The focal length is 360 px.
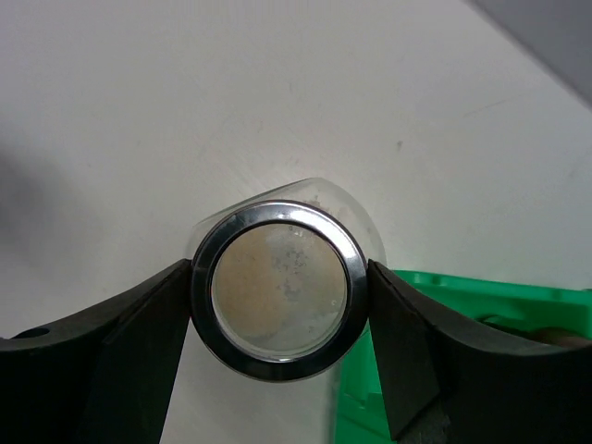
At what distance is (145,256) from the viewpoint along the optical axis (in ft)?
1.146

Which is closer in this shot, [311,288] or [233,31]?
[311,288]

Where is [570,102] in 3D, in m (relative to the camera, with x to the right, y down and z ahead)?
(0.287, -0.131, 0.375)

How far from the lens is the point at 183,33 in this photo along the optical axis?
1.259ft

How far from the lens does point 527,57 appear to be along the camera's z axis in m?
0.381

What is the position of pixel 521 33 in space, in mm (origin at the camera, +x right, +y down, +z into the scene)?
(231, -199, 367)

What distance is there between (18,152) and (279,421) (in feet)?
1.212

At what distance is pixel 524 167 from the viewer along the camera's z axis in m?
0.366

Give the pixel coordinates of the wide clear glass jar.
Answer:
[278, 288]

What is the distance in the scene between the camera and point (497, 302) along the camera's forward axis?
293mm

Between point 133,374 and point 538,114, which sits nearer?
point 133,374

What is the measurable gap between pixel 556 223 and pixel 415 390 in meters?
0.358

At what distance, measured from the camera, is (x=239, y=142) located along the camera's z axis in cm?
36.7

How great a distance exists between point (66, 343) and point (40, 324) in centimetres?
34.5

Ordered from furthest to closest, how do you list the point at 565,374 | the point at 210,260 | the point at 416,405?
the point at 210,260, the point at 416,405, the point at 565,374

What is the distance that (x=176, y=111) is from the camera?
37.1 centimetres

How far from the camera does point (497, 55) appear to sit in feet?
1.255

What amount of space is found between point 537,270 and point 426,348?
34.2cm
